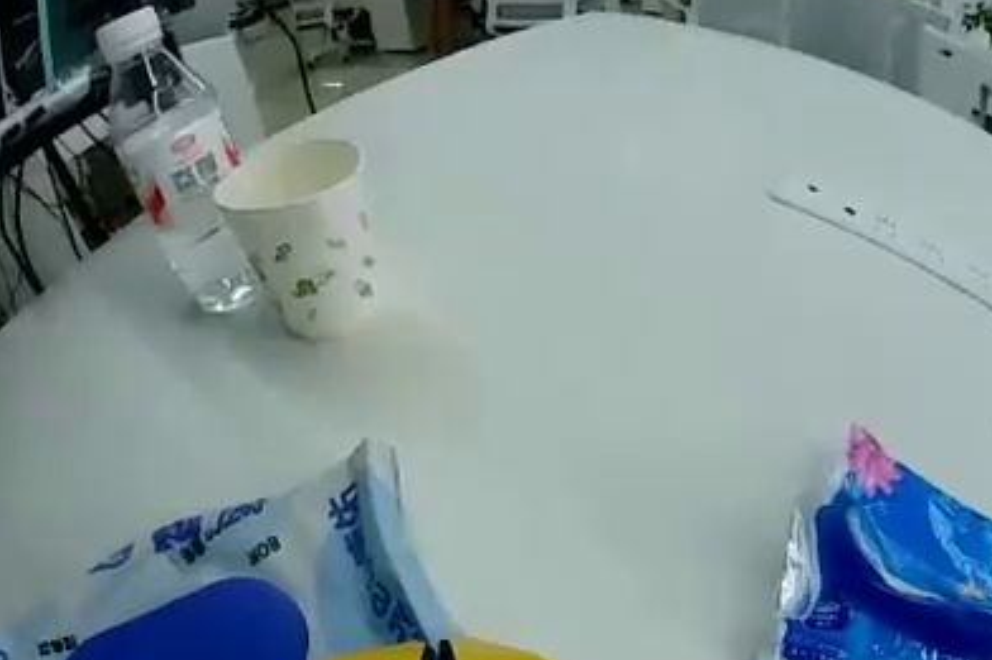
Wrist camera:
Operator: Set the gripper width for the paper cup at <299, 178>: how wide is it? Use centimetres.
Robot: Approx. 5.5 centimetres.
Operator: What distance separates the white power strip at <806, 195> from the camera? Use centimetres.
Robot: Approx. 27.8 centimetres.
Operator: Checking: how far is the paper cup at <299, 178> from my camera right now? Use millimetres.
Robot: Approx. 240 millimetres.
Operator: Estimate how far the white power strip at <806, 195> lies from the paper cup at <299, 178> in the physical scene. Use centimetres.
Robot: Approx. 32.8 centimetres.
